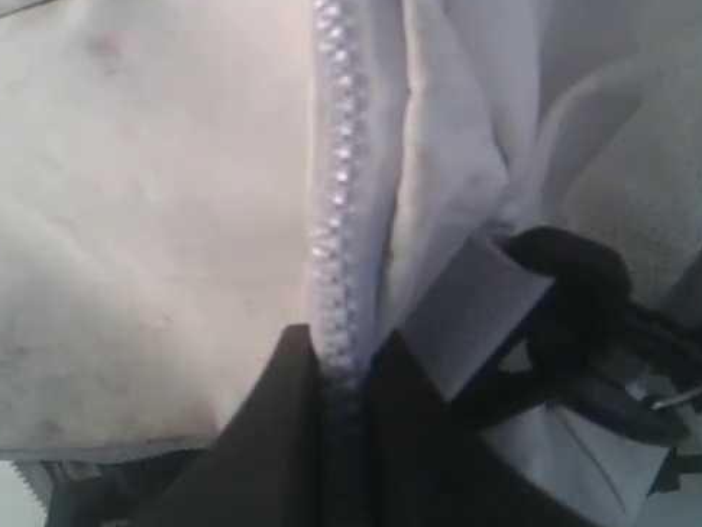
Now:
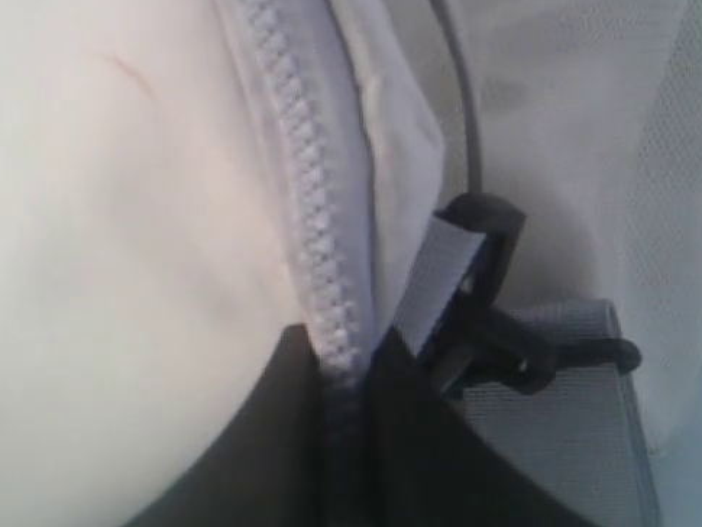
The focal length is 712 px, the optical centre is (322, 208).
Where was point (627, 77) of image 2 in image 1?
out of view
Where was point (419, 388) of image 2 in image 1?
on the gripper
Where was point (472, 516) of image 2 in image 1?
on the gripper
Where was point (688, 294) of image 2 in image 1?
out of view
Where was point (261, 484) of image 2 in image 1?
on the gripper
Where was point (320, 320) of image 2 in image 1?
moved
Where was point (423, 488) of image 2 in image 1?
on the gripper
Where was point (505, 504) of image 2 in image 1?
on the gripper
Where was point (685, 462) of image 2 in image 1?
out of view
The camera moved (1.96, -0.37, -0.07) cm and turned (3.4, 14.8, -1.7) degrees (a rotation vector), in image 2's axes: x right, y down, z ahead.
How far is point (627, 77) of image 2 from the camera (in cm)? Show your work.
Match in image 1: out of view, so can't triangulate
Depth ≈ 22.7 cm
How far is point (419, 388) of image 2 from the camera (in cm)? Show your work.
Match in image 1: it moves with the camera, so can't triangulate
Depth ≈ 9.4 cm
